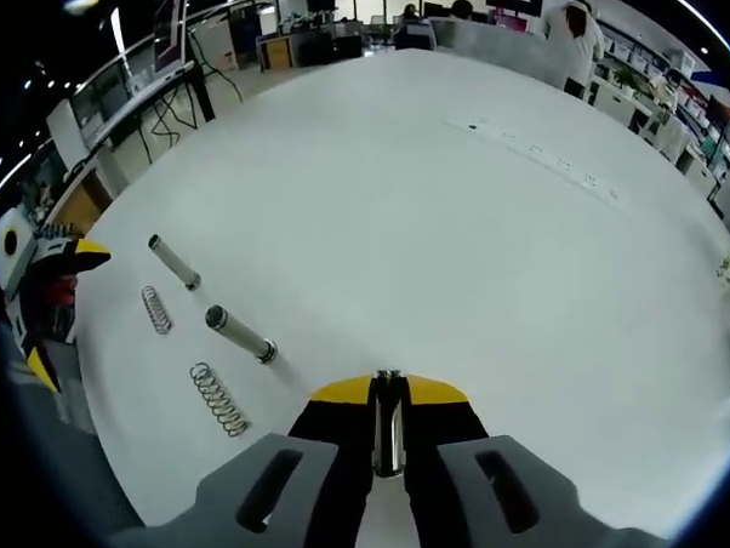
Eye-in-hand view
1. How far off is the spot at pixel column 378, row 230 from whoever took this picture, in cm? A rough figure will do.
It's 20 cm away.
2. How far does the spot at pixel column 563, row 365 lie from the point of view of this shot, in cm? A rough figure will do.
It's about 13 cm away.
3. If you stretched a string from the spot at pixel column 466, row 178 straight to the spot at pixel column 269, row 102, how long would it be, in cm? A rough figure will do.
roughly 44 cm
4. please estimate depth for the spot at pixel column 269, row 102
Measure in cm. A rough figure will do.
The spot at pixel column 269, row 102 sits about 42 cm away.
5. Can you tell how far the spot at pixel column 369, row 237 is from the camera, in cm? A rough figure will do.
It's roughly 20 cm from the lens.
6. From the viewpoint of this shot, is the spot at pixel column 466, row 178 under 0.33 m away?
yes
